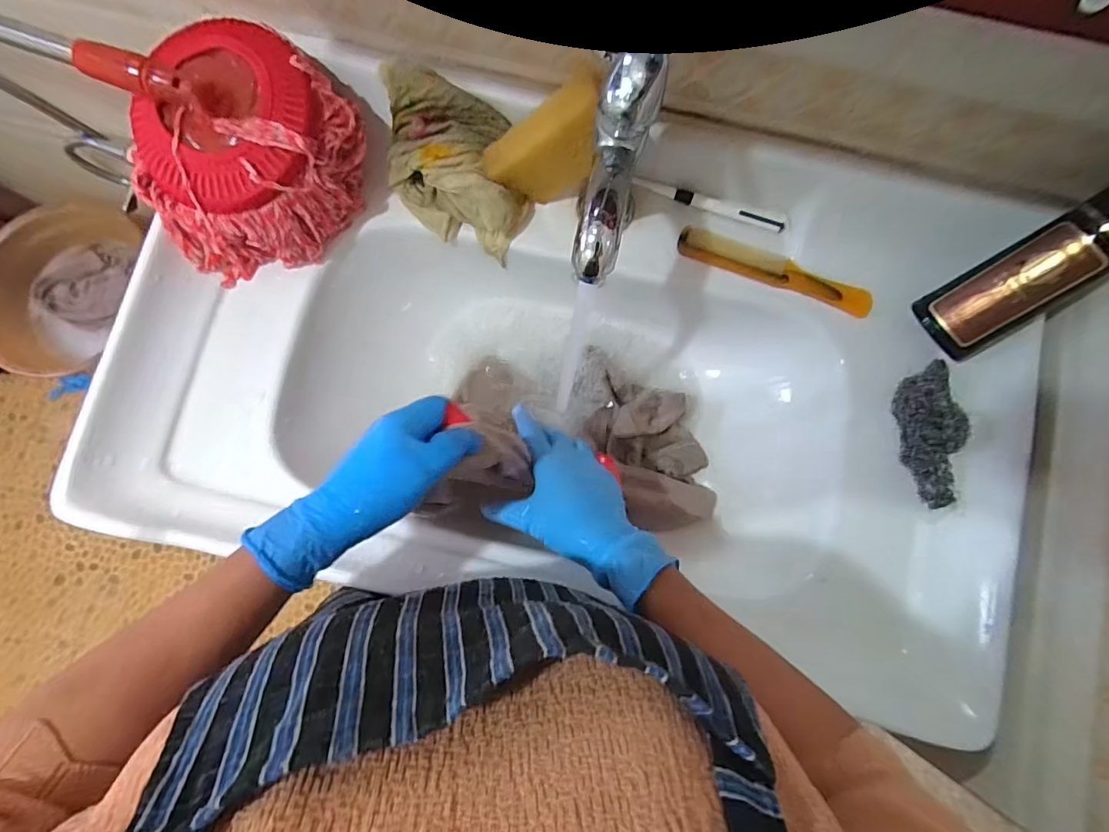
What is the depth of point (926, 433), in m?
0.46
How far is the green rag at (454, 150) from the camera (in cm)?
48.6
